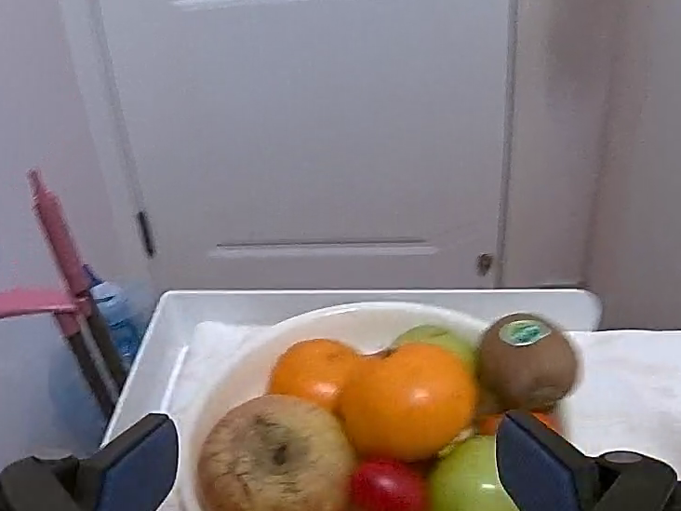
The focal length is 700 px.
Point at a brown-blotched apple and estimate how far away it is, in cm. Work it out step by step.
Position in the image: (274, 481)
Opposite edges: (195, 460), (349, 489)
Apparent size = sqrt((349 - 195)**2 + (489 - 460)**2) = 157 px
Actual size ~ 6.8 cm
Distance from the camera = focal length * actual size / apparent size = 700 * 6.8 / 157 = 30.3 cm
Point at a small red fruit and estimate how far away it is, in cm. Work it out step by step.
Position in the image: (389, 490)
Opposite edges: (351, 496), (425, 496)
Apparent size = 425 - 351 = 74 px
Actual size ~ 3.2 cm
Distance from the camera = focal length * actual size / apparent size = 700 * 3.2 / 74 = 30.3 cm
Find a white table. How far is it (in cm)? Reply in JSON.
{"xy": [347, 300], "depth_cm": 42.1}
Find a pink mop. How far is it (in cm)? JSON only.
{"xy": [57, 231], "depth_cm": 52.2}
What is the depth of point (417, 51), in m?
1.205
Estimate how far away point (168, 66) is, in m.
1.253
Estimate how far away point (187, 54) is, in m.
1.234
